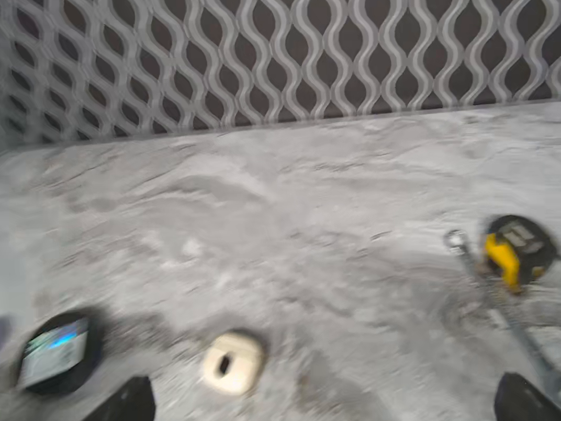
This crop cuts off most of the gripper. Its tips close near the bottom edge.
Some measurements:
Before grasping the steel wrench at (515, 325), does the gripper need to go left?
No
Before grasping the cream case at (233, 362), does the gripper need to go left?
Yes
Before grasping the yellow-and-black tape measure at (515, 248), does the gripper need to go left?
No
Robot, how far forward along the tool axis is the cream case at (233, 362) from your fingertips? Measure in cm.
16.3
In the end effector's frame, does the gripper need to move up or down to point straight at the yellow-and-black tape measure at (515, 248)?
down
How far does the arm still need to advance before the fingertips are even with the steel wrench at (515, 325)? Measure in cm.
18.3
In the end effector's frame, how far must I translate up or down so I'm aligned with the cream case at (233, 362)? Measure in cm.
down 18.3
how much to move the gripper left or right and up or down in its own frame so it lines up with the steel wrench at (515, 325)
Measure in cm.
right 17.4, down 16.0
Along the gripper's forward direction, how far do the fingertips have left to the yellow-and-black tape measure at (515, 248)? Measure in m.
0.229
